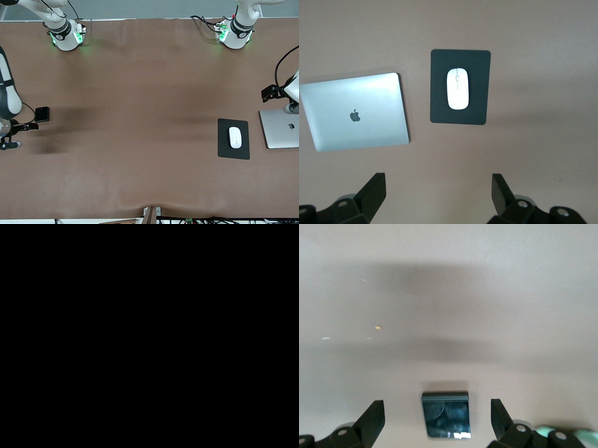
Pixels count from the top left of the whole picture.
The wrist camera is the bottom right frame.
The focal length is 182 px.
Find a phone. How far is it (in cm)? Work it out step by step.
Pixel: (445, 415)
Edge pixels: (424, 416), (468, 414)
Size in pixels = √((468 - 424)² + (416 - 414)²) = 44 px
Actual size ≈ 7.1 cm
Distance = focal length · actual size / size in pixels = 182 · 7.1 / 44 = 29.4 cm
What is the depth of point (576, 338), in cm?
23.8
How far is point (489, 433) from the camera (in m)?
0.309
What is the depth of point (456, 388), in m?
0.280
